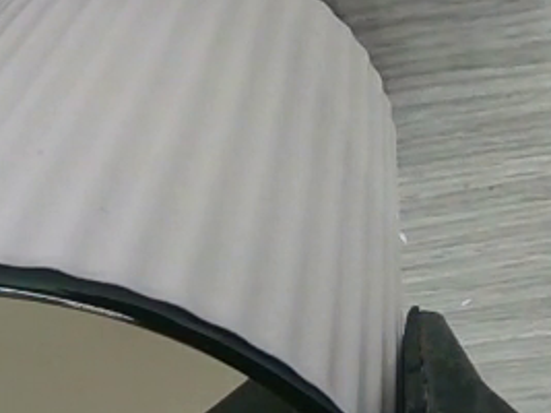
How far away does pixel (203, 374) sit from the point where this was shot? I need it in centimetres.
15.0
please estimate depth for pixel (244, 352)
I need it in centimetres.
9.0
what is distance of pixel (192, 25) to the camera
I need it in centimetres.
13.1
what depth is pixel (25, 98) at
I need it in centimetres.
11.2
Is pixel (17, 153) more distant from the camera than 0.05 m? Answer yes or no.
yes
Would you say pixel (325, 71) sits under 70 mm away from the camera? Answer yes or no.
no
